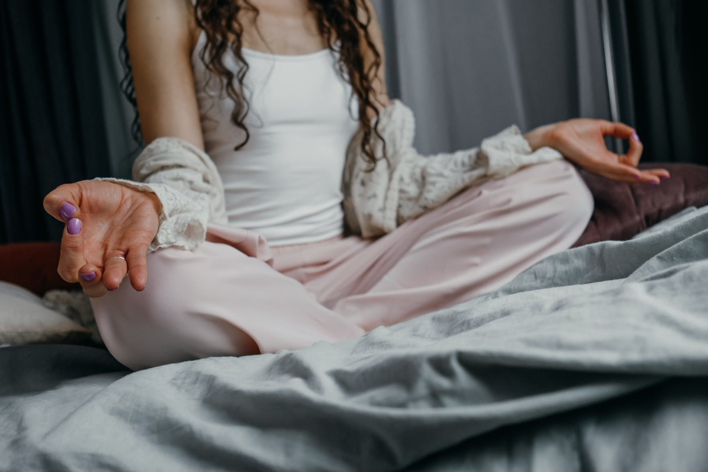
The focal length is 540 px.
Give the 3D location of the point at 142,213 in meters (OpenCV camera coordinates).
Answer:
(-0.27, -0.03, 0.67)

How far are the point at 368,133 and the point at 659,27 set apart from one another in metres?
0.98

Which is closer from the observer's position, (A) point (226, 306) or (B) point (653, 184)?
(A) point (226, 306)

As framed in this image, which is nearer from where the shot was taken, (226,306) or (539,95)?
(226,306)

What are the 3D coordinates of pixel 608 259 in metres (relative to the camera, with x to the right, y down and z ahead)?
(0.31, 0.03, 0.66)

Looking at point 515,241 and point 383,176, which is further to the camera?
point 383,176

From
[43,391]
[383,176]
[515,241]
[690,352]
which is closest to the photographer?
[690,352]

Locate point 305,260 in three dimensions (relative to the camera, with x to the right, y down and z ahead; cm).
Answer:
(-10, 5, 110)

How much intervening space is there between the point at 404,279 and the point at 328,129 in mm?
444

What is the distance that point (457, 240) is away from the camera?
1011 mm

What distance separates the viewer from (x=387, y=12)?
2159mm

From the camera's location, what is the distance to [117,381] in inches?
22.1

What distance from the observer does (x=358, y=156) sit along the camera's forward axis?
4.20 feet

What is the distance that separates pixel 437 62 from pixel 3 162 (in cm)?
173

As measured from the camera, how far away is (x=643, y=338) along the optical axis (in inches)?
14.5

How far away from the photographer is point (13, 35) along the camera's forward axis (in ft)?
6.65

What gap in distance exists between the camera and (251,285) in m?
0.75

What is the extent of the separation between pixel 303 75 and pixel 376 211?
0.36 metres

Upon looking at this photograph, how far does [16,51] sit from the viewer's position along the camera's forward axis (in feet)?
6.67

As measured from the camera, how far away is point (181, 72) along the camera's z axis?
1107 millimetres

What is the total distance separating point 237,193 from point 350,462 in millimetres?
856

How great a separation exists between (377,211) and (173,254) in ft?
1.84

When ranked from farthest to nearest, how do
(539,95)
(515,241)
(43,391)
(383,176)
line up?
(539,95) > (383,176) > (515,241) > (43,391)
